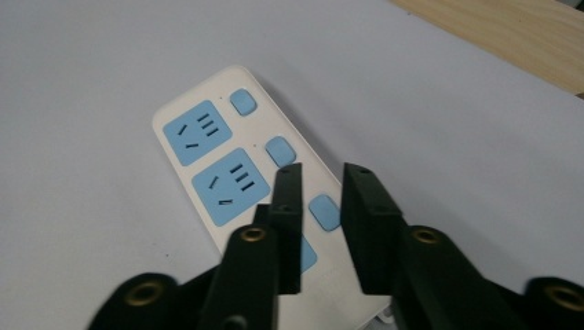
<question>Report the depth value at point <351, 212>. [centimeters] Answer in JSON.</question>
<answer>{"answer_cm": 8.9}</answer>
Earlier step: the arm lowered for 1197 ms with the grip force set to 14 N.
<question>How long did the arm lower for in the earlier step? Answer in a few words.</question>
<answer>1197 ms</answer>
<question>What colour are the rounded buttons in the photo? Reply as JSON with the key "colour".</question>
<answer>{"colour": "blue"}</answer>
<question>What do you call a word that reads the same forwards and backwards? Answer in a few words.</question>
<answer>A palindrome</answer>
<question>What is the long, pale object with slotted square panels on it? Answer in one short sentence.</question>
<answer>It is a power strip.</answer>
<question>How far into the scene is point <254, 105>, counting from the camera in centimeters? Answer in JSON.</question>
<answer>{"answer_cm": 17.8}</answer>
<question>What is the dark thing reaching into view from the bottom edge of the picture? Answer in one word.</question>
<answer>Gripper</answer>
